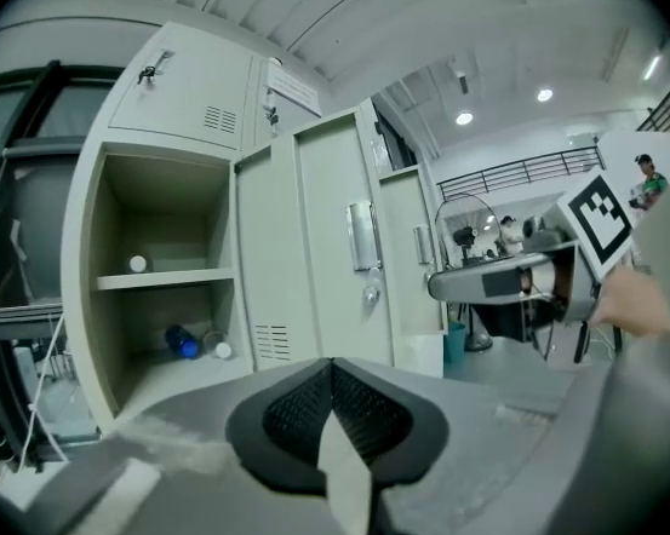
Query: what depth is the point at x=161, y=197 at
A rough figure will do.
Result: roughly 35 cm
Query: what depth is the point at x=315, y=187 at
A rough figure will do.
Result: roughly 25 cm
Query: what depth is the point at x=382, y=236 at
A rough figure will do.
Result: roughly 22 cm
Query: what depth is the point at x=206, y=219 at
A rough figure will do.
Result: roughly 52 cm
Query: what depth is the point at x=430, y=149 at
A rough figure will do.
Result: roughly 485 cm
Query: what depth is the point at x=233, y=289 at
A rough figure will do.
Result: roughly 37 cm
